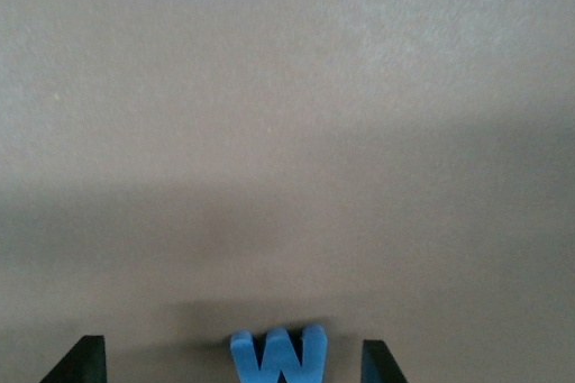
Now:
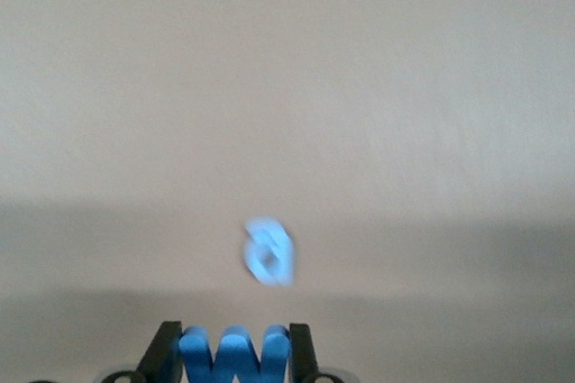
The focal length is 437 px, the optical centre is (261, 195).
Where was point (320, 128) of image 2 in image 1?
out of view
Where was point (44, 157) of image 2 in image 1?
out of view
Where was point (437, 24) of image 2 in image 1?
out of view
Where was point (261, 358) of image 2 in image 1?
moved
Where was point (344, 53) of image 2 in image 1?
out of view
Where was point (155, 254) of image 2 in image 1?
out of view
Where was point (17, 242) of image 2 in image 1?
out of view
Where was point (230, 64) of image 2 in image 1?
out of view
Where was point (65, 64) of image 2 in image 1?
out of view
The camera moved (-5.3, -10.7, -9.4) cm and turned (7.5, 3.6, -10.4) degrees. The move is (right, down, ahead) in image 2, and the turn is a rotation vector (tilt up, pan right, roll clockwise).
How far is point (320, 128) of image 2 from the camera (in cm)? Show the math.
Match in image 1: out of view, so can't triangulate
Estimated depth: about 24.9 cm
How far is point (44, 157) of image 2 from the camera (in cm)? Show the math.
Match in image 1: out of view, so can't triangulate
Estimated depth: about 24.0 cm
